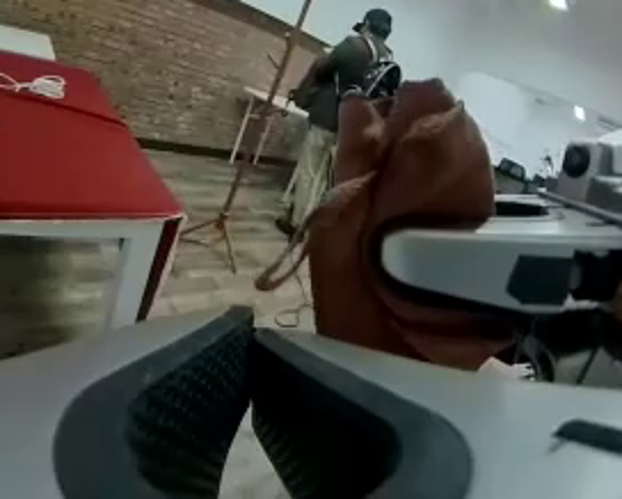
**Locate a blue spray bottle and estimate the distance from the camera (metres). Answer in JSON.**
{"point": null, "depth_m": null}

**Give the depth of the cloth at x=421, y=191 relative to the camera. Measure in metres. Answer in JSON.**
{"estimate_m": 0.13}

